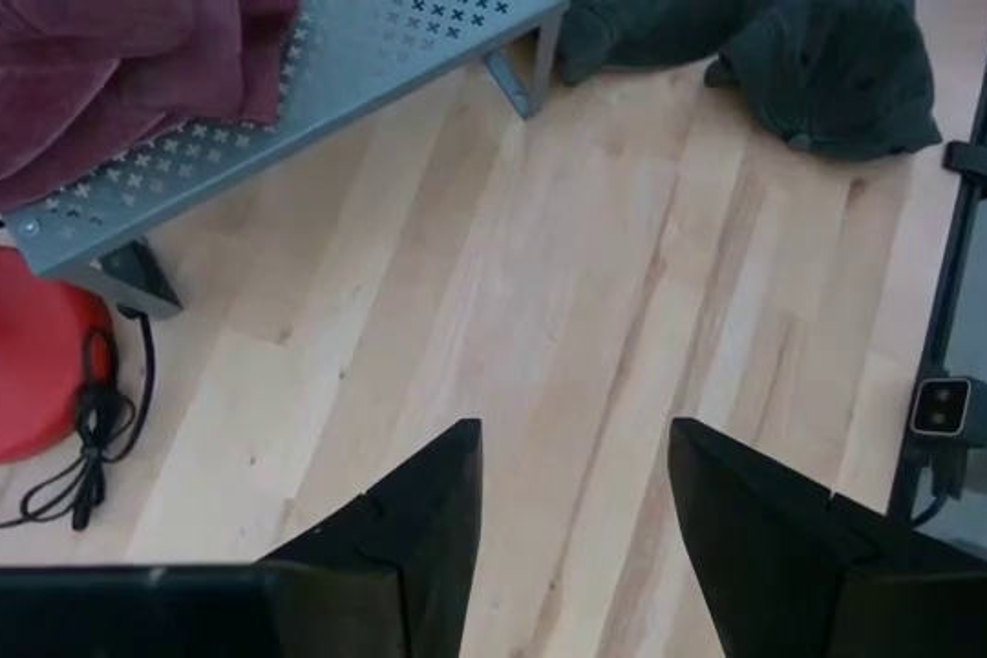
How much up or down, in tool terms, separates the jaws' aim from the perforated metal rack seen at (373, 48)? -> 0.093 m up
Report the depth value at the perforated metal rack. -> 0.326 m
left or right to line up w/ the perforated metal rack? -> left
